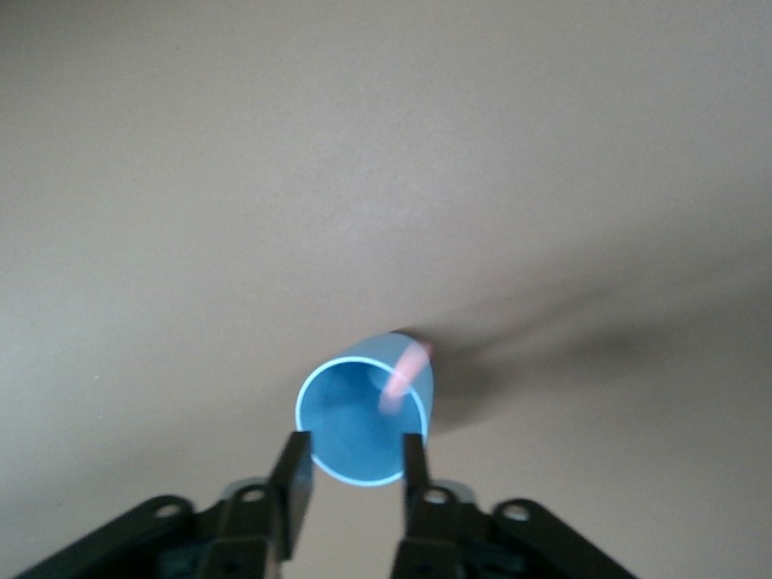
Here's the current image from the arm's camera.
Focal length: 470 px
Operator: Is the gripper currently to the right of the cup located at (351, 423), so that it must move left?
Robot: yes
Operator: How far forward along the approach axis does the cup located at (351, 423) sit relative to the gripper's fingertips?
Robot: 15.2 cm ahead.
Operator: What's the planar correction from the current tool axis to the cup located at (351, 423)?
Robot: Move the gripper 1.4 cm to the left and 4.9 cm down.
